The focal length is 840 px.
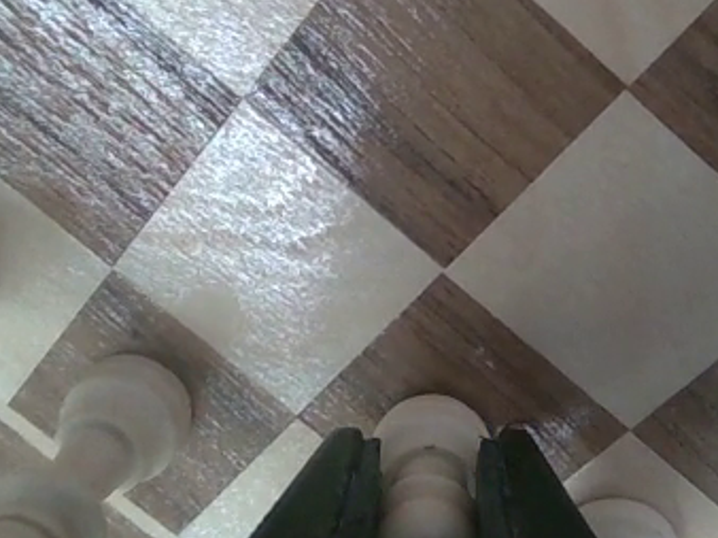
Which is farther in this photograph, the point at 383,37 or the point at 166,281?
the point at 166,281

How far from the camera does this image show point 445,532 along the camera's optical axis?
0.084 m

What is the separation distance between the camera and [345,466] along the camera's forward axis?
0.079 meters

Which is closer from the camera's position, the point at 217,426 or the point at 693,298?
the point at 693,298

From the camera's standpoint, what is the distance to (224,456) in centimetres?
11.9

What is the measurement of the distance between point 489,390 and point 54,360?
0.195 ft

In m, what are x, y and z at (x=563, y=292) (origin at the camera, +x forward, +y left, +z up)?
(0.096, -0.024, -0.003)

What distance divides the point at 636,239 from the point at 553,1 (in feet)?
0.092

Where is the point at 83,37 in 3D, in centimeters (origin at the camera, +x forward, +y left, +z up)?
(9.6, 3.2, 2.7)

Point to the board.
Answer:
(600, 243)

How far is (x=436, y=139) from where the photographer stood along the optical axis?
9.2cm

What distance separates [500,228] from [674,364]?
0.087 ft

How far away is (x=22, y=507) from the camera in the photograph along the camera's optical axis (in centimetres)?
9.2

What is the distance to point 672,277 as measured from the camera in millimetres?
92

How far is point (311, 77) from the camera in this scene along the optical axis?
0.302 ft

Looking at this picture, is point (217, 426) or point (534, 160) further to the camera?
point (217, 426)

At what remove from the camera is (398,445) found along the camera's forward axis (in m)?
0.100

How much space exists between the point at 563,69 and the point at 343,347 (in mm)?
44
